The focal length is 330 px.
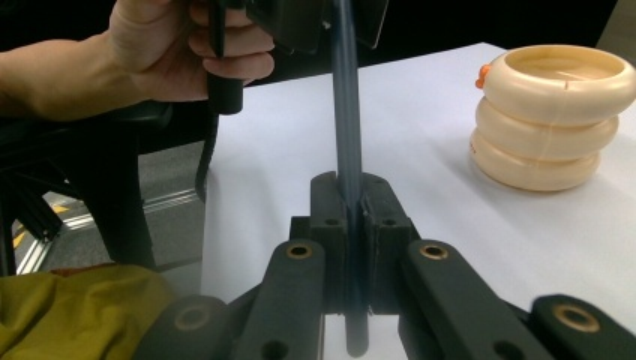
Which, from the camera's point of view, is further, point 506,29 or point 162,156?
point 162,156

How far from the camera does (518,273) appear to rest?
8.78 inches

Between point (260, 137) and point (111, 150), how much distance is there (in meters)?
0.185

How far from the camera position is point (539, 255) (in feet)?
0.759

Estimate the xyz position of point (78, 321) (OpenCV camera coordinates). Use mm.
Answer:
(-209, 125, 283)

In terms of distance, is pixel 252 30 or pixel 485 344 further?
pixel 252 30

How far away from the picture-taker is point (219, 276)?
0.821 feet

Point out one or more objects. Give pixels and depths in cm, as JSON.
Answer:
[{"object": "slim brush", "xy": [345, 113], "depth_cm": 9.1}]

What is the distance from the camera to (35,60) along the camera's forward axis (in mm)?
322

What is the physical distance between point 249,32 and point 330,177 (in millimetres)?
120

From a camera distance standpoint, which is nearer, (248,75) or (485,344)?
(485,344)

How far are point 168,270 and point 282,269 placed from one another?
1.255ft

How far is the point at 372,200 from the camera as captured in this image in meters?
0.091

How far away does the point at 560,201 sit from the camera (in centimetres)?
26.9

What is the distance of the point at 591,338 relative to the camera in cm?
5.0

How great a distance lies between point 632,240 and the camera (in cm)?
23.2

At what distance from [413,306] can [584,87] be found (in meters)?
0.238

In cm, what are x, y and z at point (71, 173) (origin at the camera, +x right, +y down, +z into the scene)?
(-31.3, -0.7, 41.1)
